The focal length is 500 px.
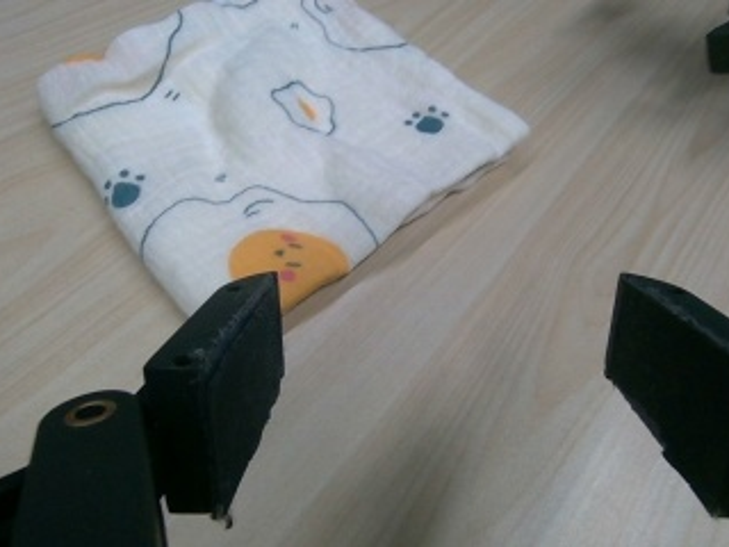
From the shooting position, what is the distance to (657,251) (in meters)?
0.187

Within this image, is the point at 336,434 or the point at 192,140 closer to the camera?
the point at 336,434

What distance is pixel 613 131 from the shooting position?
8.95 inches

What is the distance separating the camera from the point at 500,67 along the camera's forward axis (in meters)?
0.252

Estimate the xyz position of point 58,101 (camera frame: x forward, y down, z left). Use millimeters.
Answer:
(194, -65, 115)

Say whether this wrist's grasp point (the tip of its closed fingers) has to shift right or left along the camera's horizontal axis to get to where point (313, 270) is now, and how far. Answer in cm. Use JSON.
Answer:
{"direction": "left", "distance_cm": 3.5}

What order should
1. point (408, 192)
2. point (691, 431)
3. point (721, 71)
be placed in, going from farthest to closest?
point (721, 71) → point (408, 192) → point (691, 431)

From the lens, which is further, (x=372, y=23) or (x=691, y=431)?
(x=372, y=23)

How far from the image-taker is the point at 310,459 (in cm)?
14.0

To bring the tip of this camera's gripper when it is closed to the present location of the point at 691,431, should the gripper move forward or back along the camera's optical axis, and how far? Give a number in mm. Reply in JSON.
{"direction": "back", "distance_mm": 40}

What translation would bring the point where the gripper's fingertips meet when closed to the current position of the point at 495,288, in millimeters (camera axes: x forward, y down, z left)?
(62, -2, -28)

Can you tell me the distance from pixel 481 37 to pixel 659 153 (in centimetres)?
11.5

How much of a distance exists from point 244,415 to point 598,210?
0.563ft

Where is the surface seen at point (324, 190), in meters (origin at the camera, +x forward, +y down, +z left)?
(0.184, -0.031, 0.014)

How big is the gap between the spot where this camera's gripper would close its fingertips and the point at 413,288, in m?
0.061

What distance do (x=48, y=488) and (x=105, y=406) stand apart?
1.5 cm

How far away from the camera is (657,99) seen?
0.244 m

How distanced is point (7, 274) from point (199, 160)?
7.2 cm

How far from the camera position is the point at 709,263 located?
0.185m

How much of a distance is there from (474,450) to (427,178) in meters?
0.096

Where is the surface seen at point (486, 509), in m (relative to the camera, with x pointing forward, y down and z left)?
(0.133, 0.065, -0.034)

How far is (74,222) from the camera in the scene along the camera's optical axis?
18.3 centimetres

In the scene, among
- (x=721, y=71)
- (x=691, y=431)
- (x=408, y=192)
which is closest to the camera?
(x=691, y=431)

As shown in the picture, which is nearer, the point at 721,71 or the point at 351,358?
the point at 351,358

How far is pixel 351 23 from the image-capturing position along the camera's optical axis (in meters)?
0.238

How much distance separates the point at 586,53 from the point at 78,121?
249 mm

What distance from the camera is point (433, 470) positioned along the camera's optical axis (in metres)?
0.139
